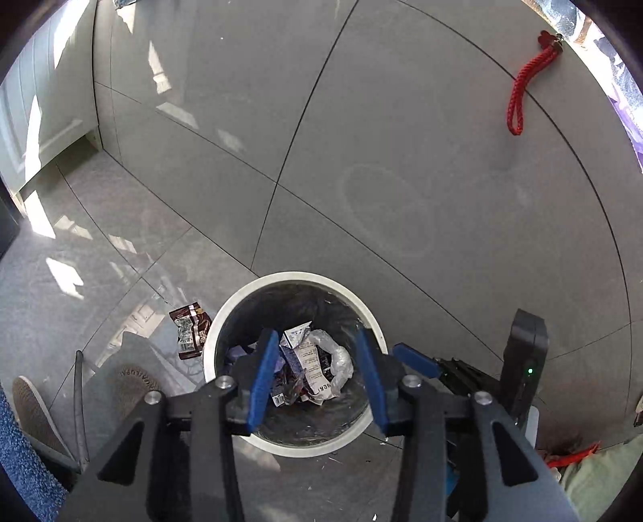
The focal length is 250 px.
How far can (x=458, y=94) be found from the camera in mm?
156

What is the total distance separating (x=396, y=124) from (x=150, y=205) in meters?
0.673

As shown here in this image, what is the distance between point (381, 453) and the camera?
1.667 feet

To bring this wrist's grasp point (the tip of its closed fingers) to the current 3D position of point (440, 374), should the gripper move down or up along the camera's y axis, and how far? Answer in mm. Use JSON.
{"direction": "down", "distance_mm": 67}

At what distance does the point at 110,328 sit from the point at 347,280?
1.803ft

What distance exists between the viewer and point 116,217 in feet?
1.700

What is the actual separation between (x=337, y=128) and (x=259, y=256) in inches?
14.01

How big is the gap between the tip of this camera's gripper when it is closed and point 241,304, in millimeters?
201

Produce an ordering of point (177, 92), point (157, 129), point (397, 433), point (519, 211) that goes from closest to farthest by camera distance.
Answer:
point (397, 433) → point (519, 211) → point (177, 92) → point (157, 129)

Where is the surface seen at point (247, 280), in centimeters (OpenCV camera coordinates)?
(-17.7, 2.5, 59.8)

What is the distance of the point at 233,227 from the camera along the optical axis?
0.507 metres

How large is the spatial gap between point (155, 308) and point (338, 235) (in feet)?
1.467

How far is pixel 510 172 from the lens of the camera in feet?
0.586

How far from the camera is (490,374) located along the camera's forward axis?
0.429 m

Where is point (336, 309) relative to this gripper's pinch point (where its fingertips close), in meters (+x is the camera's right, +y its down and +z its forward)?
(0.029, 0.026, 0.249)

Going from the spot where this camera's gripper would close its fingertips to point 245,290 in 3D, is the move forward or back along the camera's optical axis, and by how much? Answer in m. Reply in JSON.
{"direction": "forward", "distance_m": 0.176}

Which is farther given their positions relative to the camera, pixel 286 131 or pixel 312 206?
pixel 312 206

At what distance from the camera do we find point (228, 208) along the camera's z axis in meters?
0.465

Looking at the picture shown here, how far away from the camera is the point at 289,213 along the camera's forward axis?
1.283 feet

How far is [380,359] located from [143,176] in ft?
2.548

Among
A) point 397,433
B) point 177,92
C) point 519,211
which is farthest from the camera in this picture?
point 177,92

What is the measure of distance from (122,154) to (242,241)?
0.548 metres

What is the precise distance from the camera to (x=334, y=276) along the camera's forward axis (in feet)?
1.495

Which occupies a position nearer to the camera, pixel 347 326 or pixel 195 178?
pixel 347 326

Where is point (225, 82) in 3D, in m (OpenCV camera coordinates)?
(-0.130, -0.263, 0.250)

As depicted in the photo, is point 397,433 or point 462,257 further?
point 462,257

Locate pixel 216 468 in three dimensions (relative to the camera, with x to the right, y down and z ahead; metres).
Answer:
(-0.025, 0.049, 0.042)
